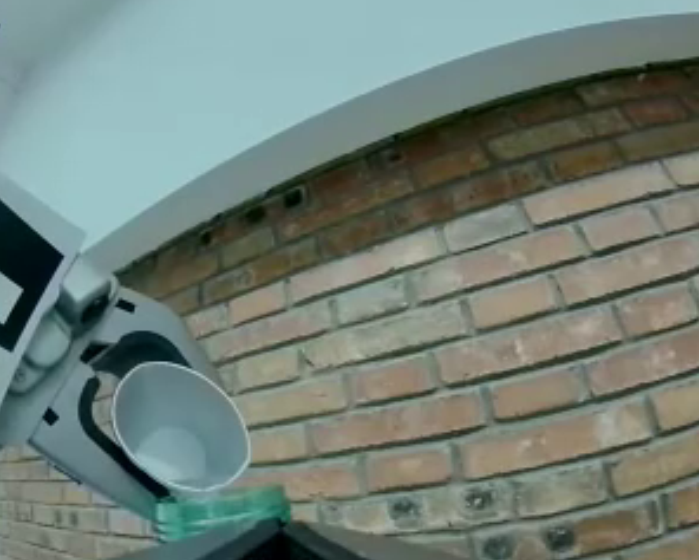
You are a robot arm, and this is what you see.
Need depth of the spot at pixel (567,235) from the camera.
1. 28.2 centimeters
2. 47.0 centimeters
2
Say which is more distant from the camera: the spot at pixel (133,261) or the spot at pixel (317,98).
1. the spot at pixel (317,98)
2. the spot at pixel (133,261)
2
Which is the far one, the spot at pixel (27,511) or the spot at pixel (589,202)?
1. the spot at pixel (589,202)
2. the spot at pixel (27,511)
2
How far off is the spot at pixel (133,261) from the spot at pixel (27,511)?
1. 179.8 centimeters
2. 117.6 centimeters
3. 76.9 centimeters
3
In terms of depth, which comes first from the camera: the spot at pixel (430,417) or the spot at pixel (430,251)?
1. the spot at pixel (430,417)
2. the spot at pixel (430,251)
1
